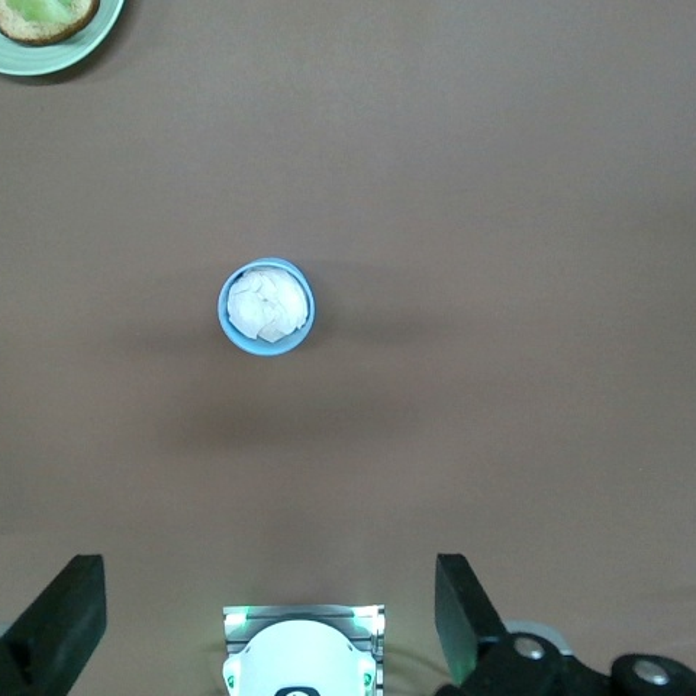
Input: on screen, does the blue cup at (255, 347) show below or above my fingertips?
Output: Above
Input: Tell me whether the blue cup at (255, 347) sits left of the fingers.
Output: Yes
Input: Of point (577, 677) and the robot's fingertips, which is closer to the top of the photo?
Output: The robot's fingertips
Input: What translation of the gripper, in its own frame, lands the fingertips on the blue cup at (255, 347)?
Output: Left 1.4 in, then up 1.6 in, then forward 12.7 in
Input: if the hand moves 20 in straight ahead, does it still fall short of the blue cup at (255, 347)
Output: No
